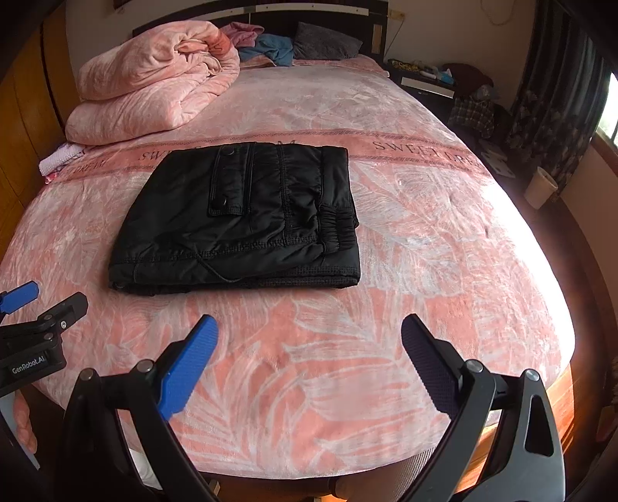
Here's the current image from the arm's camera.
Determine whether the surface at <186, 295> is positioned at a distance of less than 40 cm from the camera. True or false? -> true
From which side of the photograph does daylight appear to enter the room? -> The right side
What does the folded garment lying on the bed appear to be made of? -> It appears to be made of a smooth, slightly shiny synthetic fabric.
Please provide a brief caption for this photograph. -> Folded black garment on a pink bed
